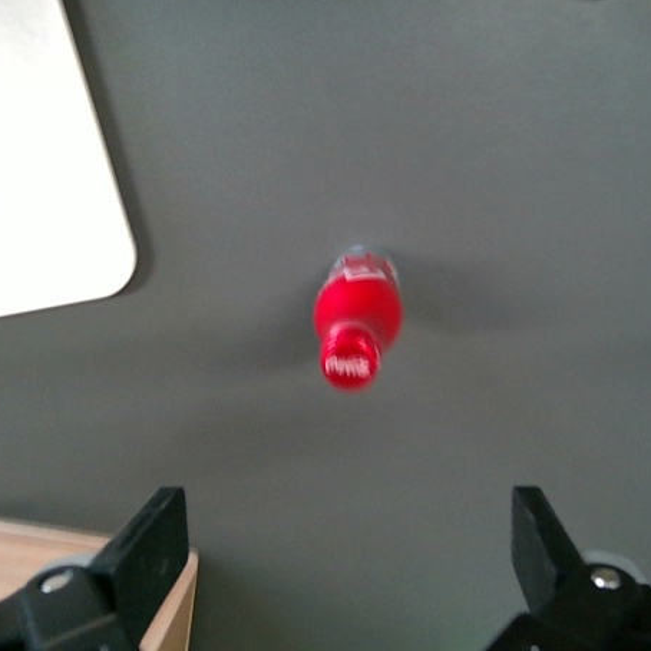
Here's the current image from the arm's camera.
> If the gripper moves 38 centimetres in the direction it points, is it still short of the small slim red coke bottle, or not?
No.
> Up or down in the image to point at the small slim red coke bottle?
Up.
